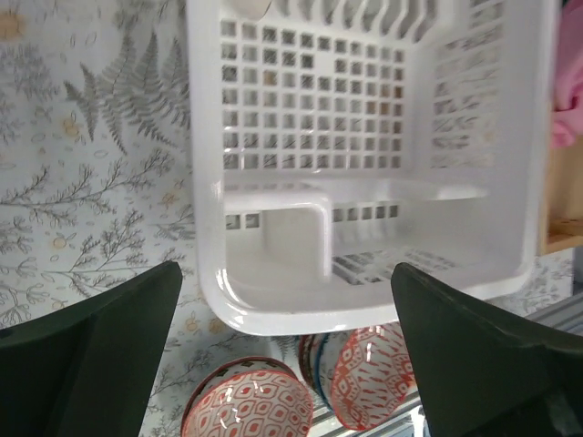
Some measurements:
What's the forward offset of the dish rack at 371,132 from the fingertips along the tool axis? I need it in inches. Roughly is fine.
~10 in
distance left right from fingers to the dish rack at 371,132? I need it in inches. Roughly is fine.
Right 4 in
